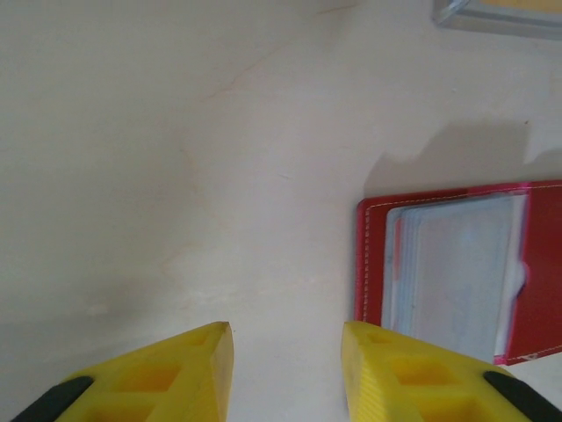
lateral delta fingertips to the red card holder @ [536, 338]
right 14.3 cm

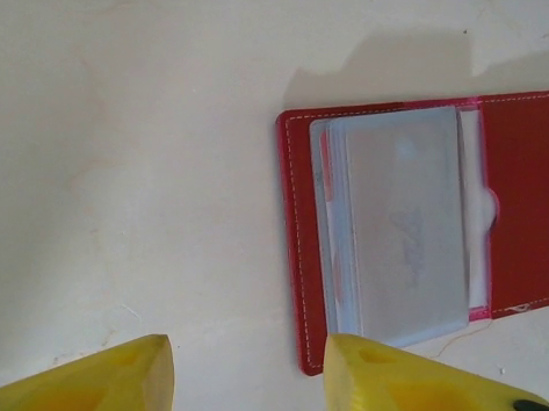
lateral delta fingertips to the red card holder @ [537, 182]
right 13.9 cm

